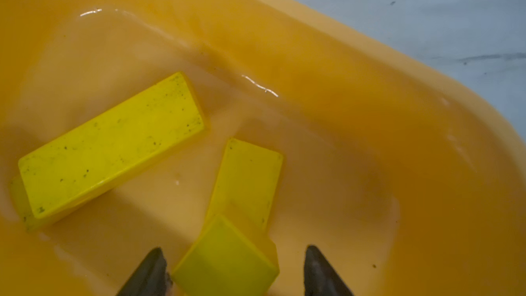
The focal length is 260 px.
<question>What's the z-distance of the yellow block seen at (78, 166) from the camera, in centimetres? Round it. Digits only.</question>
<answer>13</answer>
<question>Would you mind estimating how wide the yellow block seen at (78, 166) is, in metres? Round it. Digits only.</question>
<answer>0.03</answer>
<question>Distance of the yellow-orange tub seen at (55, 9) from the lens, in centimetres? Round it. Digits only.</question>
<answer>15</answer>
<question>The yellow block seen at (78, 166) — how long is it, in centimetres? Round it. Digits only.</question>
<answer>9</answer>
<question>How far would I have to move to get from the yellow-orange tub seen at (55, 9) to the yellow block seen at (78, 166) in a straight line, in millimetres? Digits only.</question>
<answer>90</answer>
